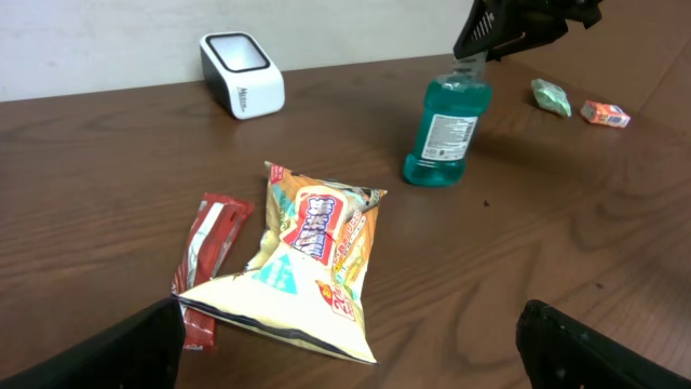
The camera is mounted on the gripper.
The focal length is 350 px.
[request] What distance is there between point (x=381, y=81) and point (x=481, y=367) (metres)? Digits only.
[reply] 0.572
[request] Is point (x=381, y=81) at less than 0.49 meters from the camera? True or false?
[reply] false
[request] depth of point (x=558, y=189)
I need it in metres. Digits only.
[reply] 0.496
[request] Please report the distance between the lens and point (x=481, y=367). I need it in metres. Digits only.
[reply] 0.277
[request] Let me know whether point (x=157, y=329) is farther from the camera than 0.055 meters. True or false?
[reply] true
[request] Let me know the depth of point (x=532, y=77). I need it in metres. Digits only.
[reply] 0.891
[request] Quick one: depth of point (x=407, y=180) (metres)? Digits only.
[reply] 0.460
